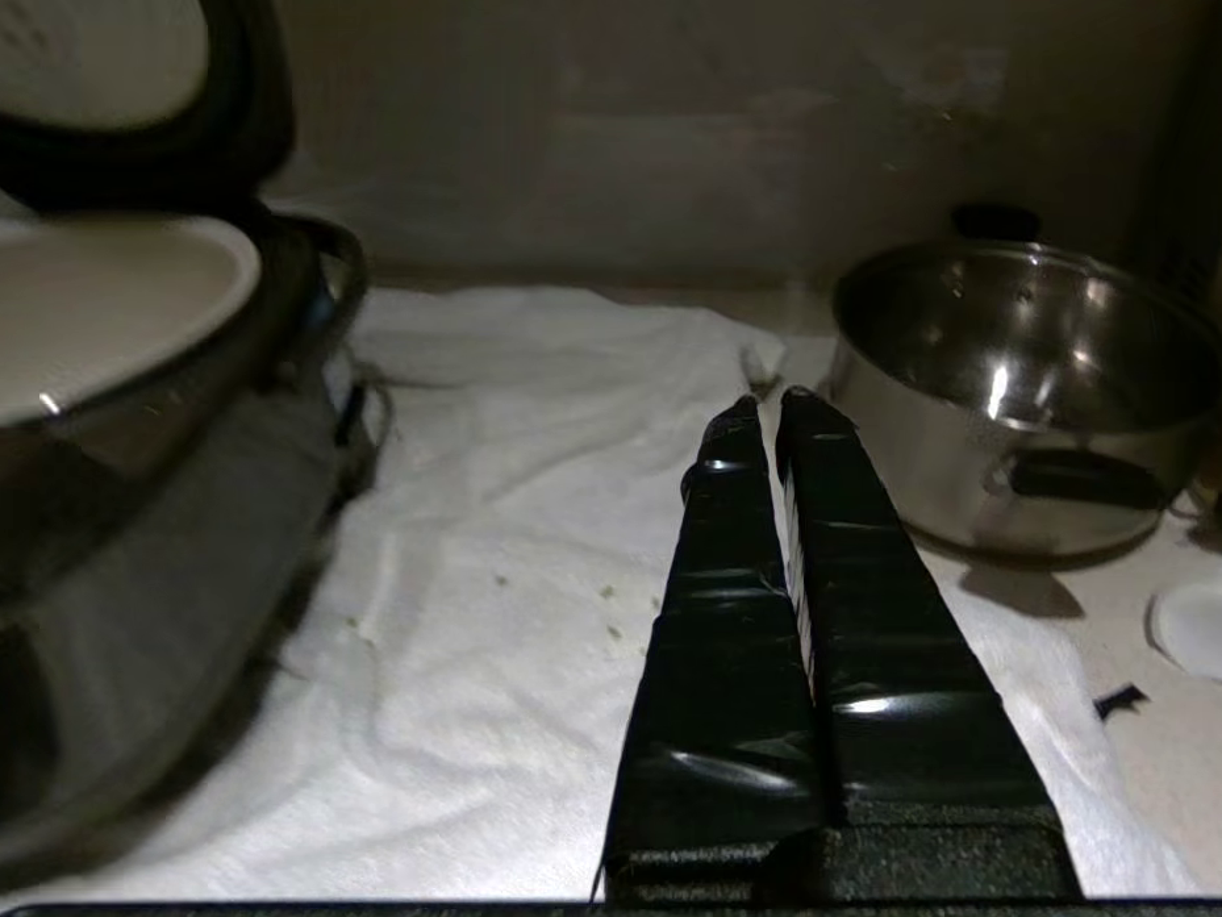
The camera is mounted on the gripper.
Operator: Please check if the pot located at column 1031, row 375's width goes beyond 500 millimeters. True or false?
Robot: false
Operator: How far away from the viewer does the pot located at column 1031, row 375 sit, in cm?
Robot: roughly 63.7 centimeters
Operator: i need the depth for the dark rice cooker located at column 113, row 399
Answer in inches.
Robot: roughly 13.5 inches
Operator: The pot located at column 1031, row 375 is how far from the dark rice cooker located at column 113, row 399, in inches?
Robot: roughly 22.3 inches
